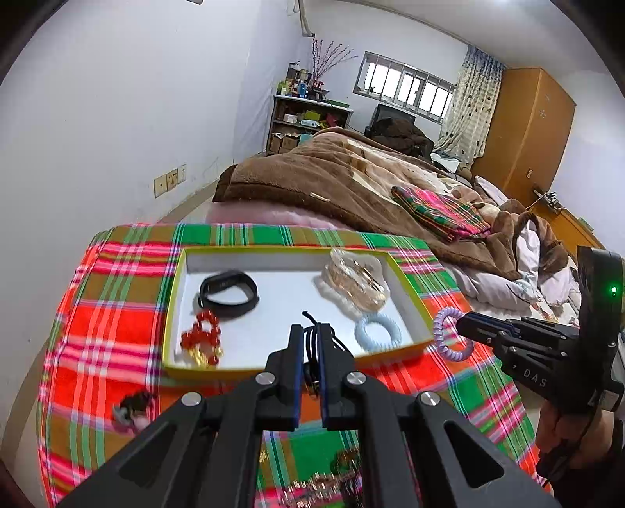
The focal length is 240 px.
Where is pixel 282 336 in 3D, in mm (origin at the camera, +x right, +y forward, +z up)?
(-27, 235, -68)

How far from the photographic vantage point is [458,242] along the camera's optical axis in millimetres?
607

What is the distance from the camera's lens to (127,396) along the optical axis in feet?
0.451

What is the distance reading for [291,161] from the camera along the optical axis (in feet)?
1.826

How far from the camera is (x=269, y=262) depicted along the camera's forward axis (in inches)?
11.71

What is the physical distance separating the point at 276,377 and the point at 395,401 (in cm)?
4.1

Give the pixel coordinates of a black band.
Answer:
(229,293)

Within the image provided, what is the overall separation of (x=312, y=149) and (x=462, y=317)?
0.751 meters

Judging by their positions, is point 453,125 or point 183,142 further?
point 453,125

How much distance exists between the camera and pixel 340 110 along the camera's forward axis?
6.177 feet

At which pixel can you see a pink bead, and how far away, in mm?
(131, 406), 130 mm

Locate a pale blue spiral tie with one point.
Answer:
(377, 332)

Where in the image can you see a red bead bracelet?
(201, 338)

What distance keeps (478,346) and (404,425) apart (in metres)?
0.309

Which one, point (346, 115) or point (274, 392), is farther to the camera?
point (346, 115)

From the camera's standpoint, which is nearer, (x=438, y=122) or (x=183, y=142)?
(x=183, y=142)

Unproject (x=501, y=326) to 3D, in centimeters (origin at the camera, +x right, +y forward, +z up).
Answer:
(16.2, 15.1, -4.9)

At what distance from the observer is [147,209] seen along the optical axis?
88.5 centimetres

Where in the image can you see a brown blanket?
(332,176)

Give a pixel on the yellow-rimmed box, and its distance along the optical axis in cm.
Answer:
[172, 297], 20.2 cm

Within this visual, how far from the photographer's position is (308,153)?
68.0 cm

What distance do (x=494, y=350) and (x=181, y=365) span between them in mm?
263

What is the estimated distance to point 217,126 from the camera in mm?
1197
